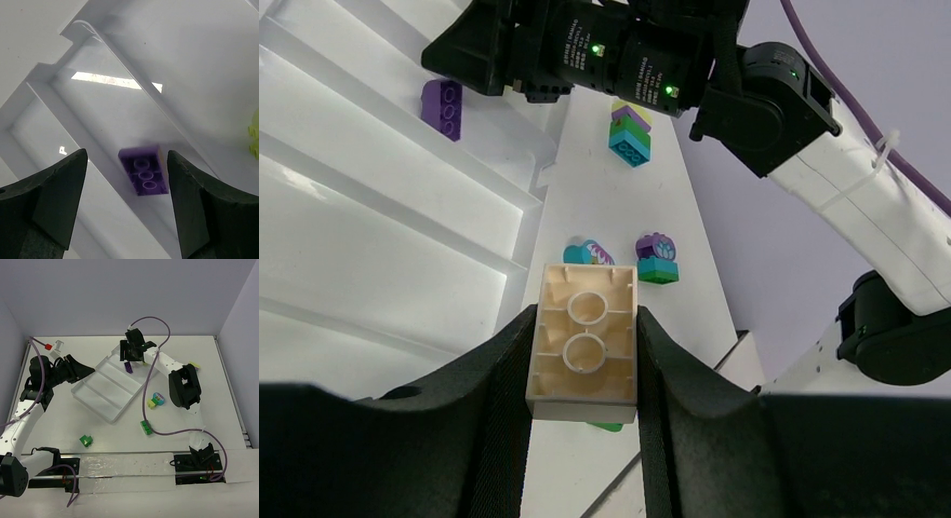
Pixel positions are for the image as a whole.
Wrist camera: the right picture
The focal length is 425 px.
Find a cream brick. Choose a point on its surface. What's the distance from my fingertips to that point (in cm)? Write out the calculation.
Where the fingertips would meet: at (587, 311), depth ≈ 14.9 cm
Cream brick: at (581, 357), depth ≈ 12.6 cm
Ahead = object depth - fingertip depth = 12.6 - 14.9 = -2.3 cm
Right of the fingertips ≈ -0.1 cm
Down from the fingertips ≈ 1.1 cm
Straight-line distance = sqrt(ahead^2 + right^2 + down^2) = sqrt((-2.3)^2 + (-0.1)^2 + 1.1^2) = 2.6 cm
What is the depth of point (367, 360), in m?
0.322
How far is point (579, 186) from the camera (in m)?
0.566
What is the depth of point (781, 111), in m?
0.265
